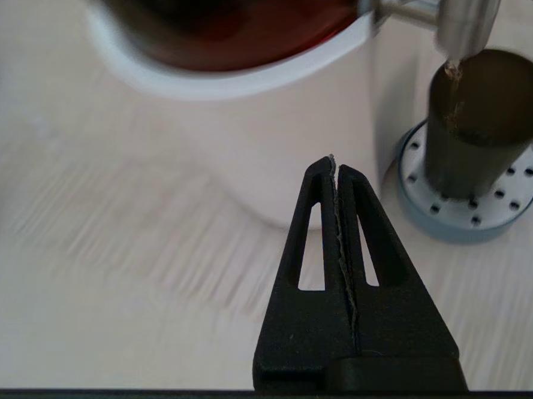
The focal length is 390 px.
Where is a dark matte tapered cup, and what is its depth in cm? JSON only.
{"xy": [491, 115], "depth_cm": 29.0}
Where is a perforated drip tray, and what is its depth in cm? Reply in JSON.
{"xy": [461, 221], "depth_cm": 34.9}
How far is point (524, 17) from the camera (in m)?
0.47
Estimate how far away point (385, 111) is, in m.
0.31
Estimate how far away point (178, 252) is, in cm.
44.8
